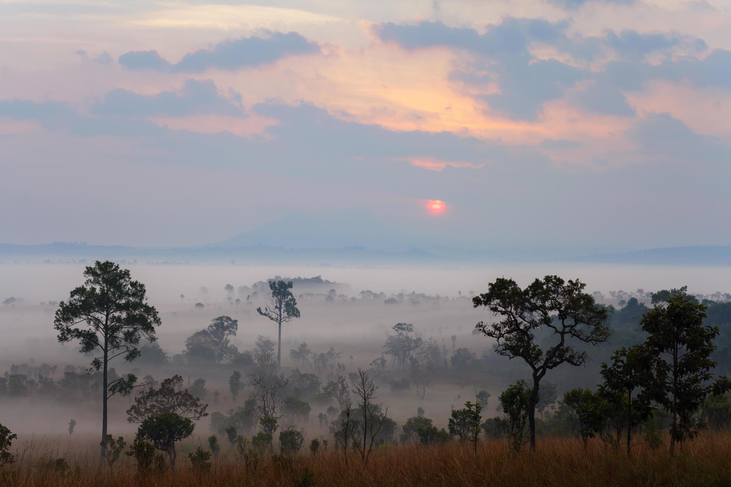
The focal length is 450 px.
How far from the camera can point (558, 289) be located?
1918 centimetres

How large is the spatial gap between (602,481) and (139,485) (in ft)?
32.8

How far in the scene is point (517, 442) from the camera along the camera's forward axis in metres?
12.6

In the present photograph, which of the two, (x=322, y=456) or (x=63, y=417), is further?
(x=63, y=417)

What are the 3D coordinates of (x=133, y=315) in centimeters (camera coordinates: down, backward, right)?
(571, -3595, -1849)

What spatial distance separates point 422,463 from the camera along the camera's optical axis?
1087cm

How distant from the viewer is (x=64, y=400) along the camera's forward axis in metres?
78.9

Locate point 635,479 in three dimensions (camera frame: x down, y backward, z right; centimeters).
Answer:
(487, -918, 556)

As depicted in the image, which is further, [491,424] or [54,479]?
[491,424]

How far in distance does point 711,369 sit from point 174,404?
285ft

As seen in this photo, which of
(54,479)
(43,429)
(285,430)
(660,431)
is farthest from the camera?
(43,429)

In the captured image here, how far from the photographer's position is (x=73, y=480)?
33.8 feet

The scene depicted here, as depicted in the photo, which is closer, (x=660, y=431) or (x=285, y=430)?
(x=660, y=431)

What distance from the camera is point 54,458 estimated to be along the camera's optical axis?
3845cm

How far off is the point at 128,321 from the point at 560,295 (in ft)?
106

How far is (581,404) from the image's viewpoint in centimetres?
1454

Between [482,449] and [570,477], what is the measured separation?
14.8 feet

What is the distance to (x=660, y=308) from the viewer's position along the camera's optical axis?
12.0m

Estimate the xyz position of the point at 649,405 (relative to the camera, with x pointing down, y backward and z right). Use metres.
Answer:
(4.36, -12.04, 7.67)

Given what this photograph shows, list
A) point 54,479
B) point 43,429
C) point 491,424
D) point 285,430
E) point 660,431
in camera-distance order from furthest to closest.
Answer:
point 43,429 → point 285,430 → point 491,424 → point 660,431 → point 54,479

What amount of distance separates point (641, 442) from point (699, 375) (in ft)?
8.26

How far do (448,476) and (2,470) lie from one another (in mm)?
11234

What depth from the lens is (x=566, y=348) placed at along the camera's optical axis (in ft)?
61.8
